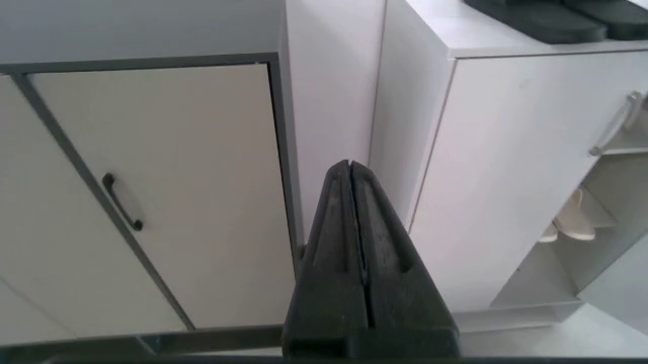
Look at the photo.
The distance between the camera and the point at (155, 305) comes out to 66 cm.
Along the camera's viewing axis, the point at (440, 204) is 48 cm out.
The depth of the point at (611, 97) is 37 cm.
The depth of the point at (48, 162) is 40 cm.
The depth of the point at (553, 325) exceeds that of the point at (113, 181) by 48 cm.
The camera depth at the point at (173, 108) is 35 cm.
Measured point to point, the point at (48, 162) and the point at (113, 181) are 7 cm apart.
